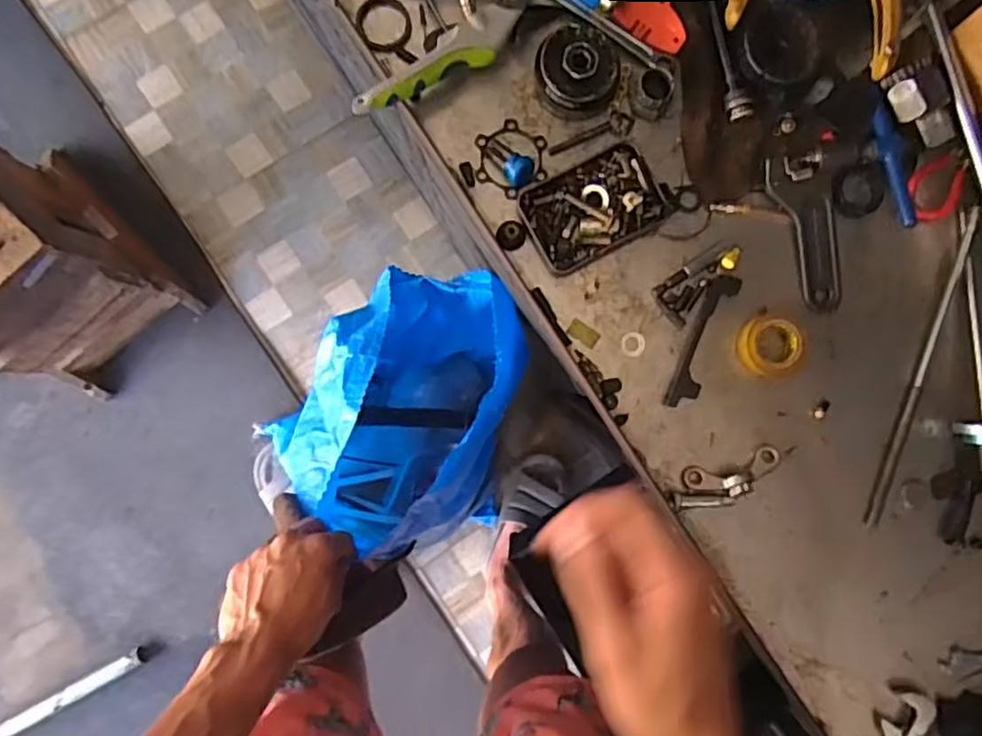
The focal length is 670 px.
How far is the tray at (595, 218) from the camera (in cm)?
42.9
